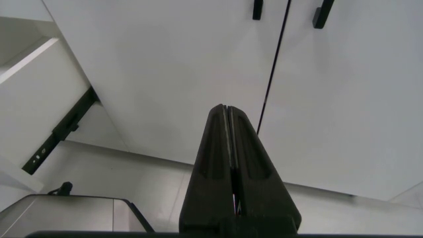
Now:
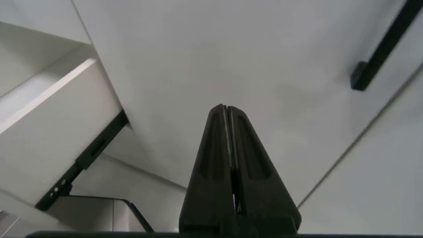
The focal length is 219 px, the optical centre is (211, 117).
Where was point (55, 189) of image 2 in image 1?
[37, 156]
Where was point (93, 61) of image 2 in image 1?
[56, 39]
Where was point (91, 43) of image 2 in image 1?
[53, 21]
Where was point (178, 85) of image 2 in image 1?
[134, 49]
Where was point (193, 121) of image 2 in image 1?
[154, 83]
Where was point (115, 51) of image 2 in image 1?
[76, 25]
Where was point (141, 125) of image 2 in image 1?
[110, 99]
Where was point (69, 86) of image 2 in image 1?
[37, 61]
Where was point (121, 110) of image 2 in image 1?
[90, 87]
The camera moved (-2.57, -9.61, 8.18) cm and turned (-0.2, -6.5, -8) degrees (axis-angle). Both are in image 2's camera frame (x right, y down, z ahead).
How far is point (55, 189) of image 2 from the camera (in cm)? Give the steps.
Match in image 1: (37, 156)
Lens distortion: small
With the camera's turn undone = (37, 156) rotated by (0.2, 6.5, 8) degrees = (71, 131)
Shift in y = 131 - 189 = -58 px
Pixels from centre = 131 - 117 = 14 px
Depth = (focal length * move down - pixels from centre * move ahead) / shift = (219 * (-9.61) - 14 * 8.18) / (-58) = (-2104.59 - 114.52) / (-58) = -2219.11 / (-58) = 38.3 cm
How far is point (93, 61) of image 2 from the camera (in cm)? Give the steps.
Match in image 1: (56, 39)
Lens distortion: small
With the camera's turn undone = (56, 39) rotated by (0.2, 6.5, 8) degrees = (102, 26)
Shift in y = 26 - 61 = -35 px
Pixels from centre = 26 - 117 = -91 px
Depth = (focal length * move down - pixels from centre * move ahead) / shift = (219 * (-9.61) - (-91) * 8.18) / (-35) = (-2104.59 - (-744.38)) / (-35) = -1360.21 / (-35) = 38.9 cm
